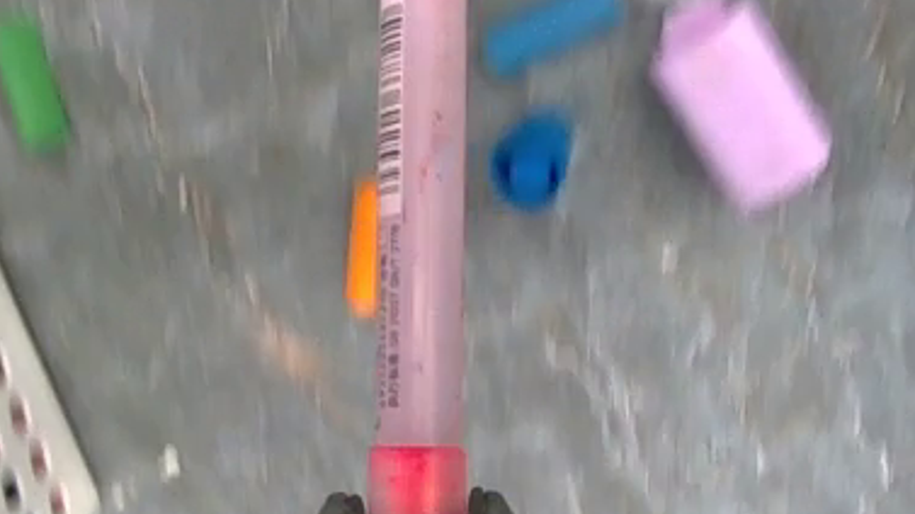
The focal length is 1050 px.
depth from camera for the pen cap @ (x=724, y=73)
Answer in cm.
About 21.8 centimeters.
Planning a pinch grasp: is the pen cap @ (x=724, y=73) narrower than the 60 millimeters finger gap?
yes
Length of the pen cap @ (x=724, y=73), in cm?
Around 4.7 centimeters long.
